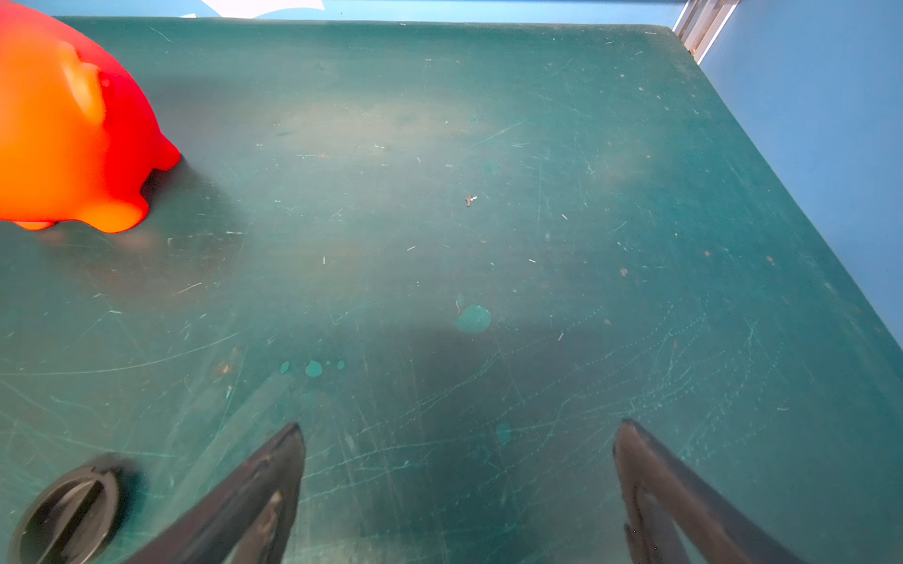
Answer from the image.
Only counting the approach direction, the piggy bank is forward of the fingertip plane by 10.7 centimetres.
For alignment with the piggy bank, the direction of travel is left.
